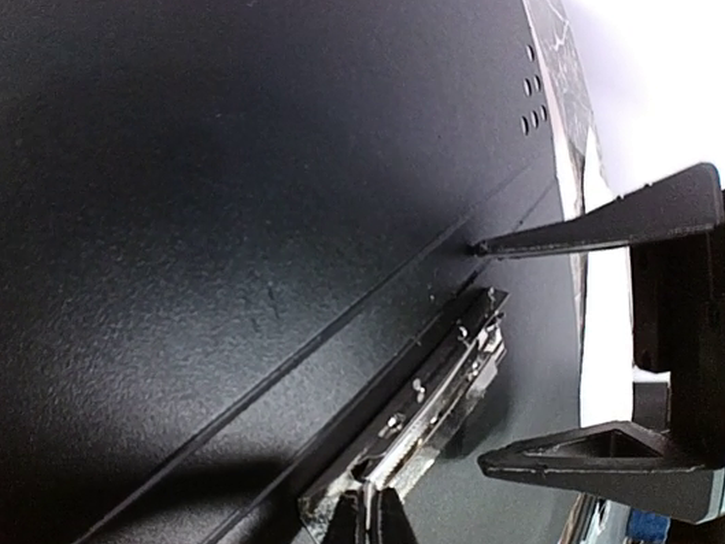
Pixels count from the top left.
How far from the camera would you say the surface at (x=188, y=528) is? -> 7.7 centimeters.
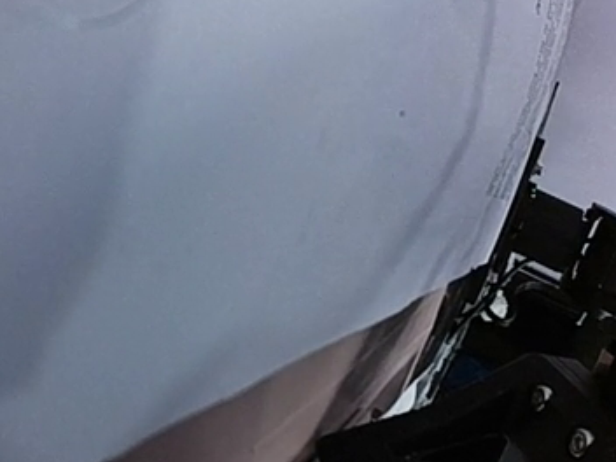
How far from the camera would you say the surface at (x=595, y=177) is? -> 66.4 centimeters.
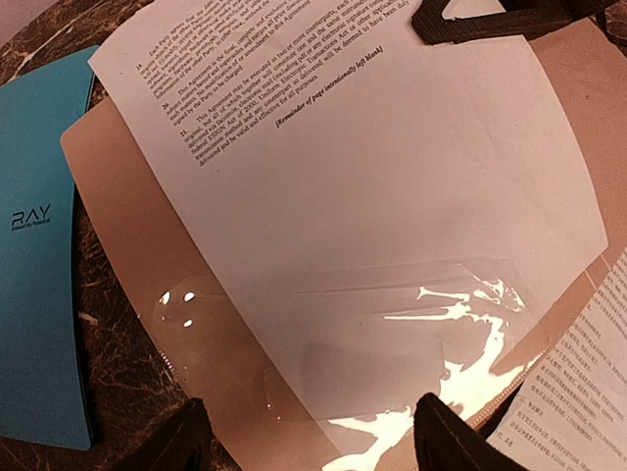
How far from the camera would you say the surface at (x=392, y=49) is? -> 15.1 centimeters.
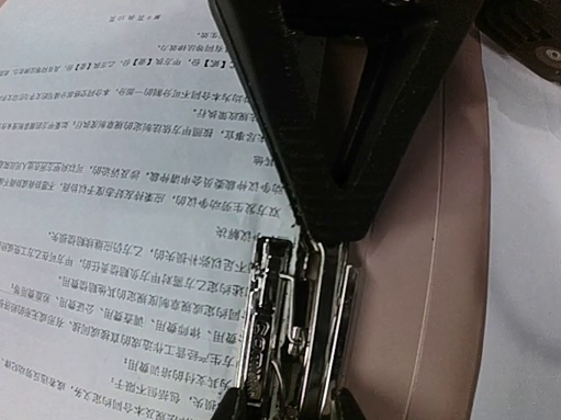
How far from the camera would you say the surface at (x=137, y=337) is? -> 10.5 centimeters.
